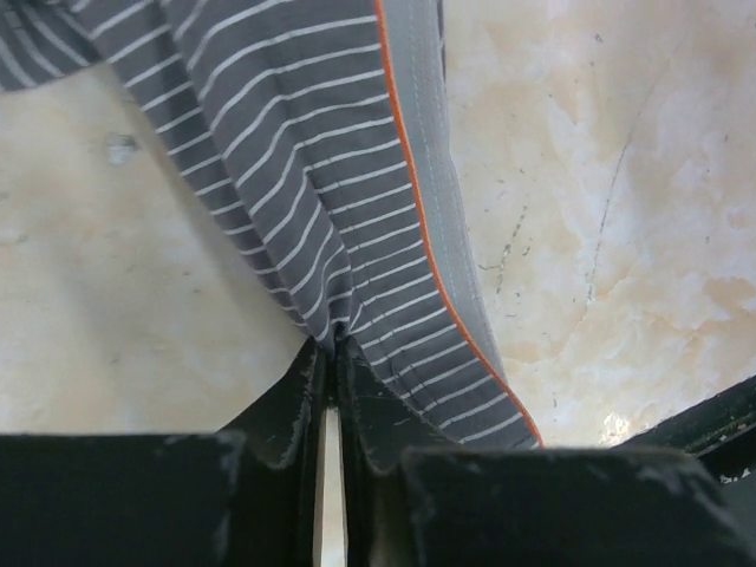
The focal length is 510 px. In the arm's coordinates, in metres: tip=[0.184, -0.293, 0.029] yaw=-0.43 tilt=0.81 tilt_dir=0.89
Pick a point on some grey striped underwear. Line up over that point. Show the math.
Grey striped underwear: pixel (287, 89)
Spot straight below the gripper: (332, 349)
Offset right in the picture ≈ -0.014 m
Offset up in the picture ≈ 0.072 m
Picture right, in the arm's axes = (cos(yaw), sin(yaw)) = (cos(-0.43), sin(-0.43)) = (0.909, -0.417)
Picture up, in the arm's axes = (-sin(yaw), cos(yaw)) = (0.417, 0.909)
Move = offset right * picture right + offset up * picture up = -0.014 * (0.909, -0.417) + 0.072 * (0.417, 0.909) = (0.017, 0.071) m
Goal = tip + move = (0.184, -0.293) + (0.017, 0.071) = (0.201, -0.222) m
Distance to move = sqrt(0.017^2 + 0.071^2) = 0.073 m
Lined up to begin with (within 0.02 m)? 0.073 >= 0.02, so no
